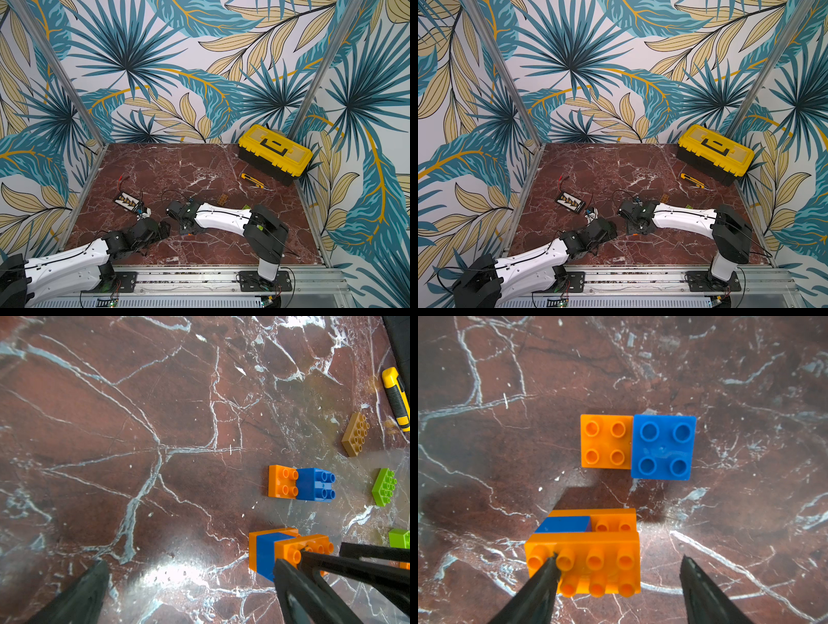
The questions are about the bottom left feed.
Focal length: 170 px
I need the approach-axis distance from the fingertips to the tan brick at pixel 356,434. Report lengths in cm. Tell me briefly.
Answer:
19.2 cm.
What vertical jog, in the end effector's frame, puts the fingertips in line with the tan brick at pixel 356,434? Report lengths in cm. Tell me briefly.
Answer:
Roughly 1.5 cm up.
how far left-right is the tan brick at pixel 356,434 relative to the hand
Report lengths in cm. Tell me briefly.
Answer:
Around 25.3 cm to the right.
